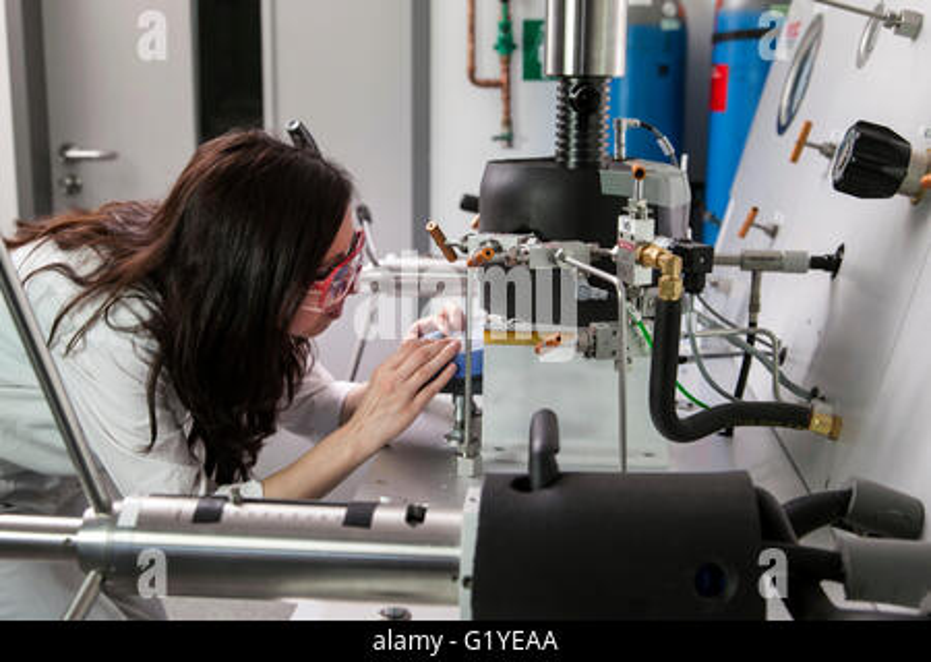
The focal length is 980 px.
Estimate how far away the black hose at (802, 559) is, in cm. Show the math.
Endpoints: (761, 554), (843, 568)
Actual size ≈ 4.1 cm
Size in pixels = √((843 - 761)² + (568 - 554)²) = 83 px
Distance from the camera = focal length × actual size / size in pixels = 980 × 4.1 / 83 = 48.4 cm
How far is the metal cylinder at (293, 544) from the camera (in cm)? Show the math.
Endpoints: (76, 544), (460, 557)
Actual size ≈ 19.5 cm
Size in pixels = √((460 - 76)² + (557 - 544)²) = 384 px
Distance from the camera = focal length × actual size / size in pixels = 980 × 19.5 / 384 = 49.8 cm
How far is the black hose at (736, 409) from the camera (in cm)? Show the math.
Endpoints: (655, 303), (808, 428)
Actual size ≈ 16.0 cm
Size in pixels = √((808 - 655)² + (428 - 303)²) = 198 px
Distance from the camera = focal length × actual size / size in pixels = 980 × 16.0 / 198 = 79.2 cm
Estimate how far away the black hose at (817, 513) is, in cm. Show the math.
Endpoints: (786, 516), (851, 492)
Actual size ≈ 4.1 cm
Size in pixels = √((851 - 786)² + (516 - 492)²) = 69 px
Distance from the camera = focal length × actual size / size in pixels = 980 × 4.1 / 69 = 58.2 cm
